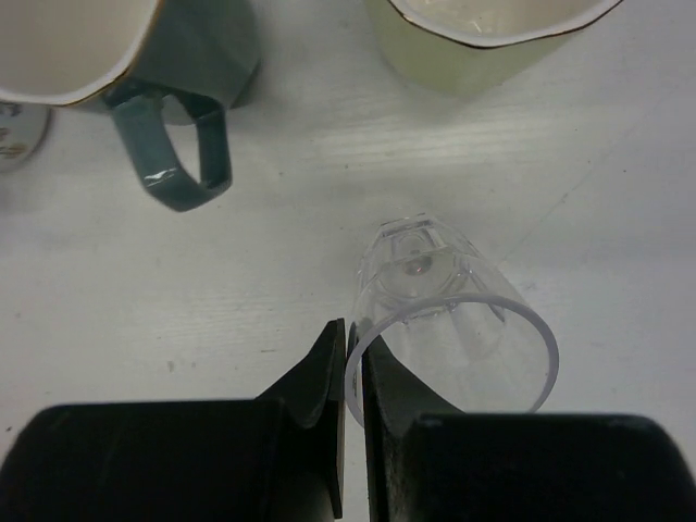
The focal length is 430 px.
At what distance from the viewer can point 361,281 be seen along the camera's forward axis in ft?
0.742

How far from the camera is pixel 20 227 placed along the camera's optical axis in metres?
0.249

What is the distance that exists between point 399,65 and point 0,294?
270 millimetres

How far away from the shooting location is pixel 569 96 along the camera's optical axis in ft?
0.686

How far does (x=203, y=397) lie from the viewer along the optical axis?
0.862ft

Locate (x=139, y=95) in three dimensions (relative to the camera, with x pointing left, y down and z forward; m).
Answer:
(0.066, -0.053, 0.129)

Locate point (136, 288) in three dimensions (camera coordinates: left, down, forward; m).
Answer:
(0.130, 0.012, 0.251)

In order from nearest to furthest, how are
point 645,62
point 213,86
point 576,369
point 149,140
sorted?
point 149,140 → point 213,86 → point 645,62 → point 576,369

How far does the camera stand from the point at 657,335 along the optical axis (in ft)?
0.757

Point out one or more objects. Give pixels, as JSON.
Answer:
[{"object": "tiny clear glass", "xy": [435, 305]}]

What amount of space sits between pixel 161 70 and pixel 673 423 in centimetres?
30.3

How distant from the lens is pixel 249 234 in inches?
9.37

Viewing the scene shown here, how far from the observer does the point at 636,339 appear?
0.232 meters

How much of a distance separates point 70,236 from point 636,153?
31.3 cm

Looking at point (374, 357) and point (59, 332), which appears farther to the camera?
point (59, 332)

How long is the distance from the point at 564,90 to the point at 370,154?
0.330 feet

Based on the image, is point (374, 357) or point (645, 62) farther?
point (645, 62)

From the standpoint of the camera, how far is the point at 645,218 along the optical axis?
21.8 centimetres
